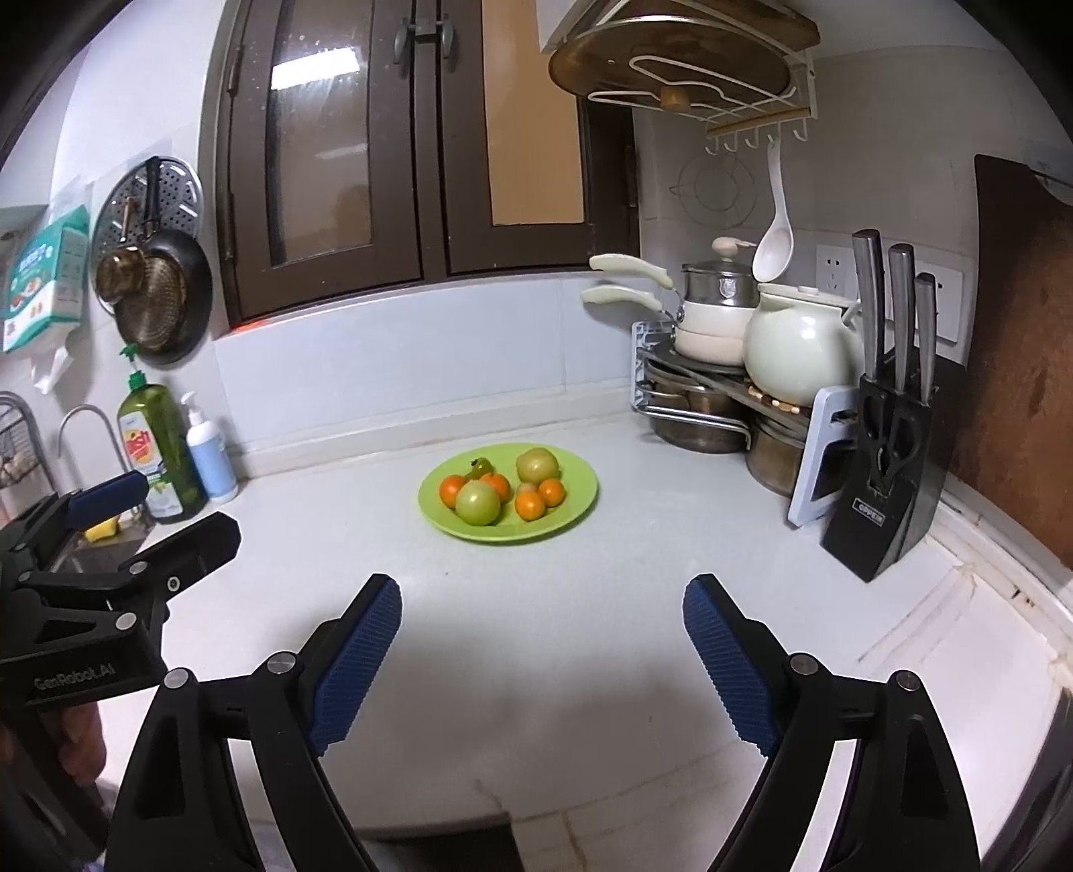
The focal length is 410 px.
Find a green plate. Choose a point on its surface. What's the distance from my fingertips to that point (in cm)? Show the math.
Where the fingertips would meet: pixel (546, 575), depth: about 12.9 cm
Green plate: pixel (579, 479), depth: about 51.2 cm
Forward = object depth - fingertip depth = 51.2 - 12.9 = 38.3 cm
Right of the fingertips: about 4.4 cm
Down from the fingertips: about -1.4 cm
Distance = sqrt(forward^2 + right^2 + down^2) = sqrt(38.3^2 + 4.4^2 + (-1.4)^2) = 38.6 cm
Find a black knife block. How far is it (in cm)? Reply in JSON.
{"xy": [877, 525], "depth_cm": 30.6}
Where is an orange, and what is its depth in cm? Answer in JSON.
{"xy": [530, 507], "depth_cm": 44.6}
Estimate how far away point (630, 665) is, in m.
0.289
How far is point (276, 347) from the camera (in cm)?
53.5
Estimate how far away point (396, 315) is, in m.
0.575
